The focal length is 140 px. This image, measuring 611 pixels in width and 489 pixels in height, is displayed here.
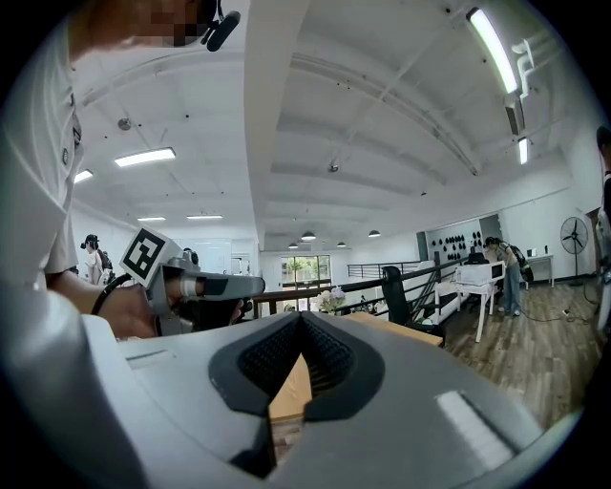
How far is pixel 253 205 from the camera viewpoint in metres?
2.18

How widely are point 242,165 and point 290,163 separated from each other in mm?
1223

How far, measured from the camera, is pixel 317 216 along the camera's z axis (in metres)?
6.27

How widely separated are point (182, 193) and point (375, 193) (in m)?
6.65

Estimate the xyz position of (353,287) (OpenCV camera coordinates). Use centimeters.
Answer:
(52.1, 48.1, 142.2)

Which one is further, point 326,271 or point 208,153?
point 326,271

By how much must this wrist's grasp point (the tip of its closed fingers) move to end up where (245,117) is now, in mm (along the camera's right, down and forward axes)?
(-365, -849, 613)

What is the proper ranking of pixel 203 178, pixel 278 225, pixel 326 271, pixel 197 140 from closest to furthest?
pixel 197 140
pixel 203 178
pixel 278 225
pixel 326 271

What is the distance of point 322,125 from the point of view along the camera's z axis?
221.6cm

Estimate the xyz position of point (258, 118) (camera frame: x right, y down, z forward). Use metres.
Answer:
(-0.296, -0.802, 0.749)

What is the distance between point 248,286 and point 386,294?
1.52 meters

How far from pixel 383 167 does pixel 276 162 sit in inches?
113.71

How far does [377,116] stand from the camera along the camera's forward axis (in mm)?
1905

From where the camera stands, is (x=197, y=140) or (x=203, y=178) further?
(x=203, y=178)

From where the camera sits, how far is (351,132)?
2344mm

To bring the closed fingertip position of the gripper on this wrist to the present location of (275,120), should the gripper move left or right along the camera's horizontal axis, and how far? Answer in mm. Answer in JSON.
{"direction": "left", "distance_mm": 183}

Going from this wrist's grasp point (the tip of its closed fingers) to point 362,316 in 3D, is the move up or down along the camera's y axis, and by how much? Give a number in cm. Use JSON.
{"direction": "down", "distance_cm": 61.3}

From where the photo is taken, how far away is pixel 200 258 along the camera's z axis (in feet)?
15.46

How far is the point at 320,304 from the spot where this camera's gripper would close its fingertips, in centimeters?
94.8

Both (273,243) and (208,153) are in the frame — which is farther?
(273,243)

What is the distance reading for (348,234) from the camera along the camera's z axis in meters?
8.07

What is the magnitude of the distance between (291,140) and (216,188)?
2.88 meters

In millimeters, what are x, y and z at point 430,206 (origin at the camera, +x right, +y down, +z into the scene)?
(4764, -1325, 4340)

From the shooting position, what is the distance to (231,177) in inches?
140.43

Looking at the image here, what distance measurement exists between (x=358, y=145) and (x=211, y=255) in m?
5.74

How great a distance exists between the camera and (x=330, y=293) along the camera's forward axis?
99.9 centimetres

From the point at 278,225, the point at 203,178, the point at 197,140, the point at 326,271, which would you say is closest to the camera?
the point at 197,140
